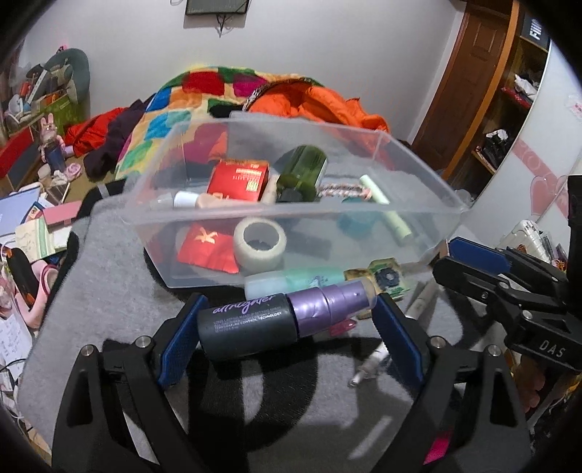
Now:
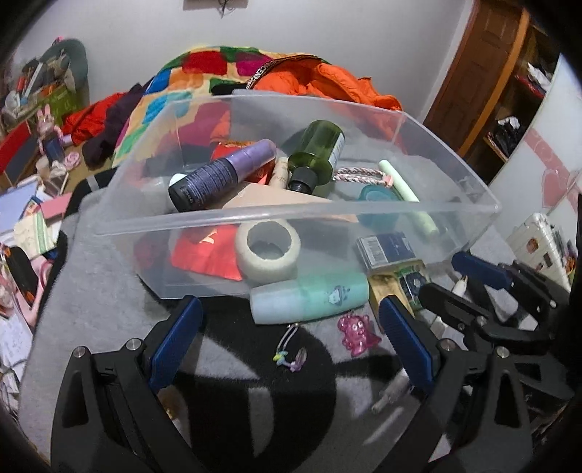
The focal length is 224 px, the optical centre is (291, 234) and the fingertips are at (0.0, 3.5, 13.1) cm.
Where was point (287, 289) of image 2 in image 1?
[275, 277]
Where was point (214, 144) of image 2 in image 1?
[213, 162]
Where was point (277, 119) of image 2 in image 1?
[269, 140]
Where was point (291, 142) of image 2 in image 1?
[281, 161]
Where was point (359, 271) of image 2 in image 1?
[336, 266]
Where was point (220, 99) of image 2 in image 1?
[218, 121]
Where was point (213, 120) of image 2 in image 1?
[212, 140]
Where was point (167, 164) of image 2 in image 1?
[173, 177]
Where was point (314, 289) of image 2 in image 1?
[297, 278]
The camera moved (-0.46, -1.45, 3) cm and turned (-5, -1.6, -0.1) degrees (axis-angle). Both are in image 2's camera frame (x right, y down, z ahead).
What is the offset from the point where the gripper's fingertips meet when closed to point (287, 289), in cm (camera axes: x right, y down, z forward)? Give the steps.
In image 1: (275, 277)
Lens distortion: small
Corrected for the turn = (275, 277) rotated by (5, 1.6, 0.1) degrees = (281, 257)
Disparity in y = 257 - 289 = -32 px
Pixels from centre = 257 - 234 = 23 px
Depth = (focal length × move down - pixels from centre × move ahead) / disparity = (224 × (-1.45) - 23 × 3) / (-32) = (-324.8 - 69) / (-32) = -393.8 / (-32) = 12.3 cm
Right of the camera = (x - centre x) × depth / focal length = (287 - 291) × 12.3 / 224 = -0.2 cm
Down from the camera = (y - centre y) × depth / focal length = (289 - 234) × 12.3 / 224 = 3.0 cm
Offset = (right, down, depth) - fingertips = (-0.2, 3.0, 12.3) - (0.0, 3.5, 13.1) = (-0.2, -0.5, -0.8) cm
Between the fingers? yes
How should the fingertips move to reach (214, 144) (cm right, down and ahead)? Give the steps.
In image 1: (213, 162)
Lens distortion: too large to triangulate
Depth by eye ≈ 20.3 cm
Right of the camera ≈ -7.7 cm
Down from the camera ≈ -9.0 cm
Offset = (right, down, depth) - fingertips = (-7.7, -9.0, 20.3) - (0.0, 3.5, 13.1) = (-7.7, -12.5, 7.2) cm
Between the fingers? no
